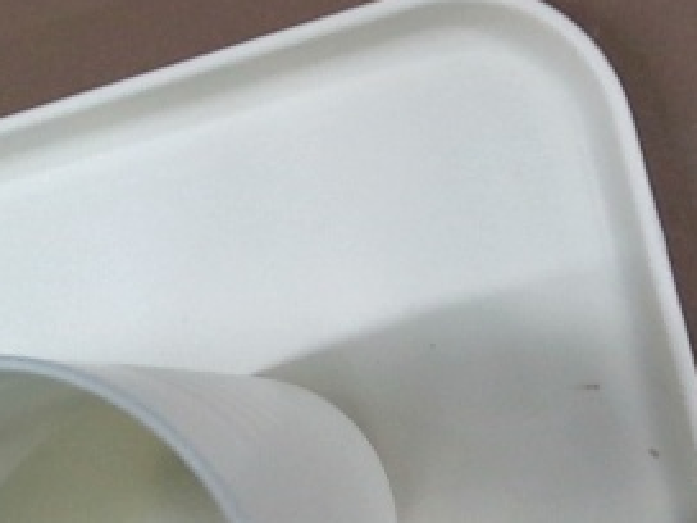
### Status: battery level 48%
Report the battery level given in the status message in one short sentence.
The battery level is 48%.

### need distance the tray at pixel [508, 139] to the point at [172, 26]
approx. 77 millimeters

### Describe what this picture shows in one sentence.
A white cup-like container stands on a white tray with a rounded corner and raised rim, which rests on a brown surface.

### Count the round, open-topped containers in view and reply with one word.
One

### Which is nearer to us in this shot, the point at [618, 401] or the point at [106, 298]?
the point at [618, 401]

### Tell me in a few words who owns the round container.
Can't tell from the photo.

